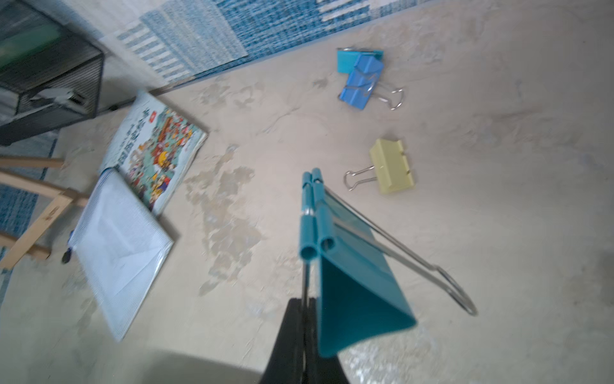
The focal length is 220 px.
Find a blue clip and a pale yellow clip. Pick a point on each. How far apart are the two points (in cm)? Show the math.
Blue clip: at (360, 82), depth ≈ 25.0 cm
Pale yellow clip: at (393, 166), depth ≈ 23.5 cm
Offset across the image ≈ 9.7 cm
Depth offset = 25.0 - 23.5 = 1.5 cm
Distance = sqrt(offset across the image^2 + depth offset^2) = sqrt(9.7^2 + 1.5^2) = 9.8 cm
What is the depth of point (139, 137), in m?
0.426
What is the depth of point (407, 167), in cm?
23.6
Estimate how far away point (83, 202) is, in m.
0.429
